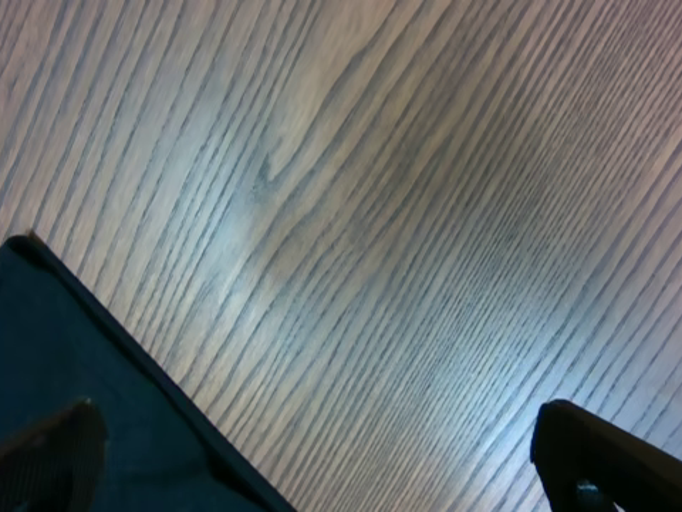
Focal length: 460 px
Align with the black fabric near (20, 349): left or right?
[a] left
[b] right
a
Along the line the hand is pointing, how far ahead of the fingertips does the black fabric lie?
[a] 8.5 in
[b] 4.7 in
b
